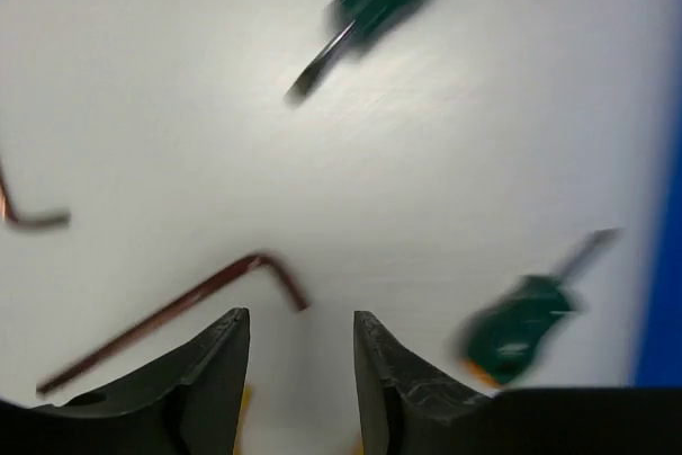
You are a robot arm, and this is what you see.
If this photo were rotated a quarter turn counterclockwise, would the thin hex key at x=252, y=260 end up below or above the stubby green screwdriver at x=365, y=15? below
Of the stubby green-handled screwdriver at x=502, y=336 or the thin hex key at x=252, y=260, which would a right-moving sweep hit last? the stubby green-handled screwdriver
Which direction, left or right, in the image should the stubby green-handled screwdriver at x=502, y=336 be carried to place it onto the stubby green screwdriver at x=365, y=15? left
